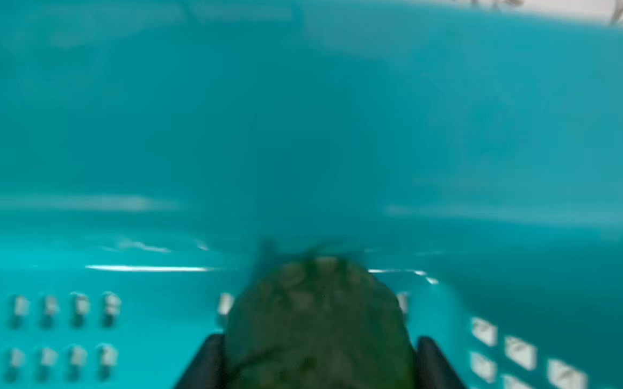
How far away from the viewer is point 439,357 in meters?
0.086

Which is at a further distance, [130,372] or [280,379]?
[130,372]

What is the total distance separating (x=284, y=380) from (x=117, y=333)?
0.075 metres

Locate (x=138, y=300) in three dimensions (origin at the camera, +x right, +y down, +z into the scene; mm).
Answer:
(-56, 32, 125)

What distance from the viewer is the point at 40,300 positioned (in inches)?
4.78

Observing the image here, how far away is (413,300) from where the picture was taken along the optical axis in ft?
0.443

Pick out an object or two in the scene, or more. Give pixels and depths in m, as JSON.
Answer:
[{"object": "dark green fruit", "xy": [319, 369], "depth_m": 0.078}]

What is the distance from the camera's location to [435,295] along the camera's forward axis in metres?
0.135

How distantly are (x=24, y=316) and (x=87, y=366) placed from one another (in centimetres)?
2.4

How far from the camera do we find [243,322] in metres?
0.090

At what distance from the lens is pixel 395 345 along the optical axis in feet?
0.279

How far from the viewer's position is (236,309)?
0.094 meters

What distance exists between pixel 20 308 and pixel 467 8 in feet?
0.600

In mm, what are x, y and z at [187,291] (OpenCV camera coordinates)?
(-41, 30, 127)

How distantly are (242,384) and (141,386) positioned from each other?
0.065 metres

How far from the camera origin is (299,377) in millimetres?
78
